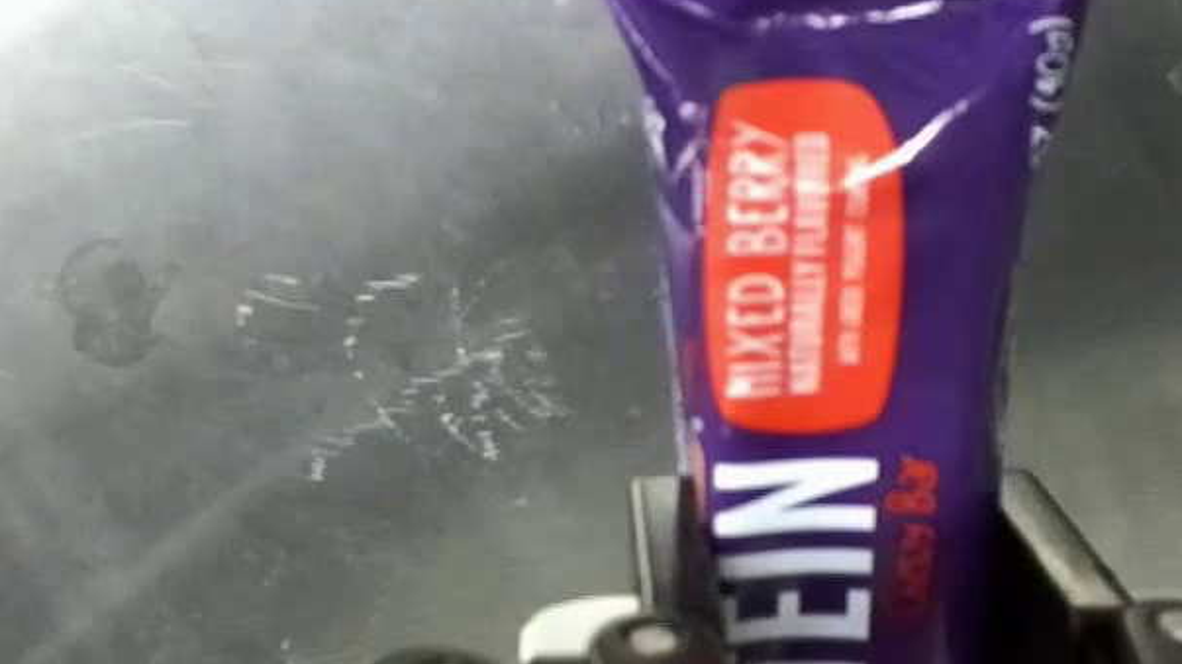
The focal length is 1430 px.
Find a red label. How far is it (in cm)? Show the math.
Position in the image: (802, 200)
Opposite edges: (798, 434), (807, 79)
Size in the image = √((807 − 798)² + (434 − 79)²) = 355 px
True size ≈ 3.5 cm
Distance = focal length × true size ÷ size in the image = 1430 × 3.5 ÷ 355 = 14.1 cm
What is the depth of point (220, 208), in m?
0.259
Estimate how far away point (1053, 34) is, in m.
0.131
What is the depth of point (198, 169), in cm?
25.7
